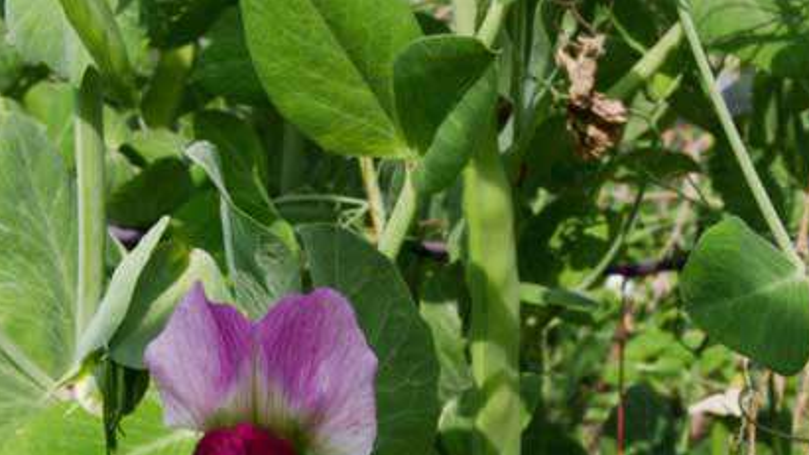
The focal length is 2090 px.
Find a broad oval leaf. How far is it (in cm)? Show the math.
Pixel: (30, 245)
Opposite edges: (16, 115), (46, 373)
Span in pixels = sqrt((46 - 16)^2 + (373 - 115)^2) = 260 px
Actual span: about 4.8 cm
Depth = focal length * actual span / span in pixels = 2090 * 4.8 / 260 = 38.6 cm
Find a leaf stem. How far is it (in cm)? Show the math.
Pixel: (89, 195)
Opposite edges: (79, 337), (91, 69)
Span in pixels = sqrt((91 - 79)^2 + (337 - 69)^2) = 268 px
Actual span: about 4.8 cm
Depth = focal length * actual span / span in pixels = 2090 * 4.8 / 268 = 37.4 cm
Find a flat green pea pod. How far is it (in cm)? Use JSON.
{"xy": [491, 387], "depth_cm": 39.0}
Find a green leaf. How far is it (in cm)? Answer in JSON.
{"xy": [394, 404], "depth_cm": 34.6}
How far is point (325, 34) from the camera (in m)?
0.354
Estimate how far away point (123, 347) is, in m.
0.333
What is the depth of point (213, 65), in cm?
41.6
